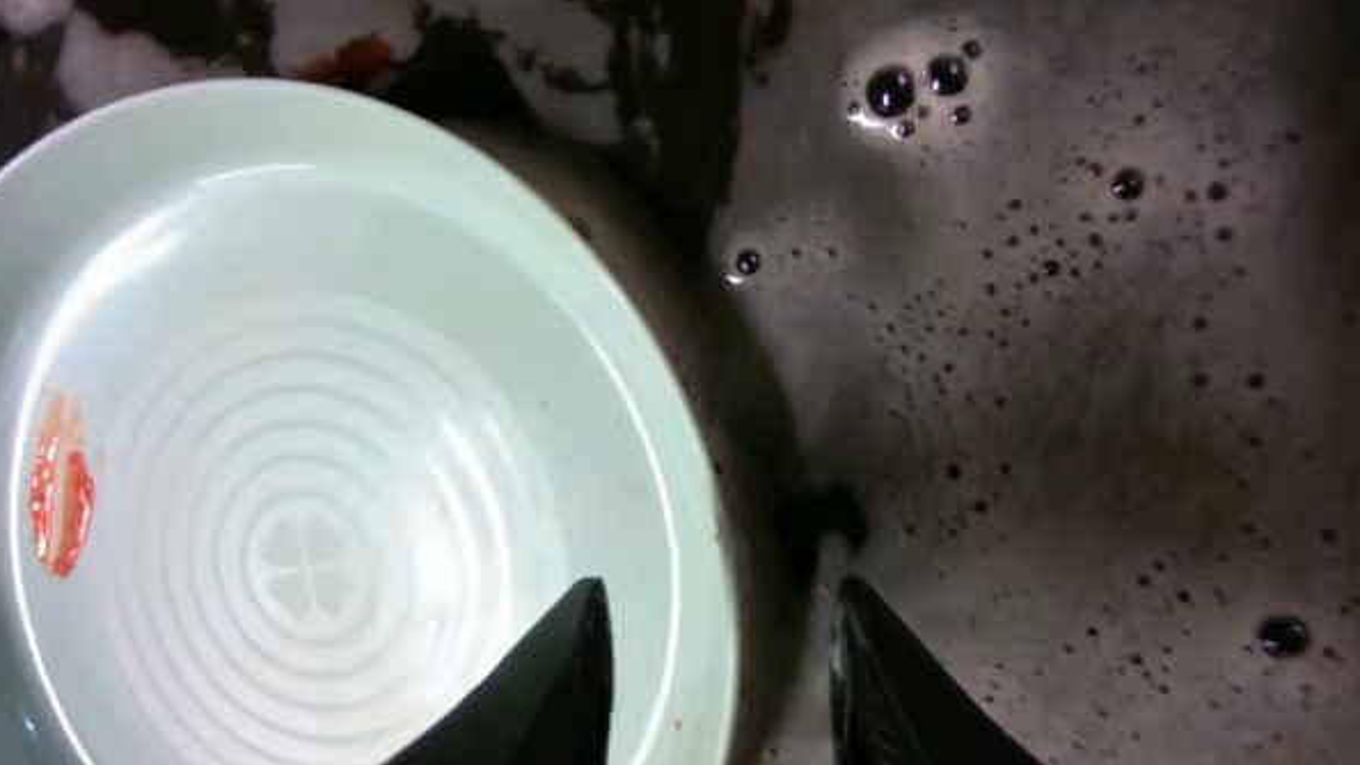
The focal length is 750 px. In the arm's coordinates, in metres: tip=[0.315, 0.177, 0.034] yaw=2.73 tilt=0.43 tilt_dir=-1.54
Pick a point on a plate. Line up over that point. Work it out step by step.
Plate: at (333, 489)
Where the gripper would land: (753, 560)
Gap right in the image ≈ -0.085 m
Gap up in the image ≈ 0.009 m
Image right, in the arm's axes = (cos(yaw), sin(yaw)) = (cos(2.73), sin(2.73)) = (-0.916, 0.400)
Image up, in the arm's axes = (-sin(yaw), cos(yaw)) = (-0.400, -0.916)
Move = gap right × image right + gap up × image up = -0.085 × (-0.916, 0.400) + 0.009 × (-0.400, -0.916) = (0.074, -0.042) m
New position = tip + move = (0.315, 0.177) + (0.074, -0.042) = (0.389, 0.135) m
Distance to move = √(0.074² + (-0.042)²) = 0.085 m
Already lined up (within 0.02 m)? 0.085 ≥ 0.02, so no
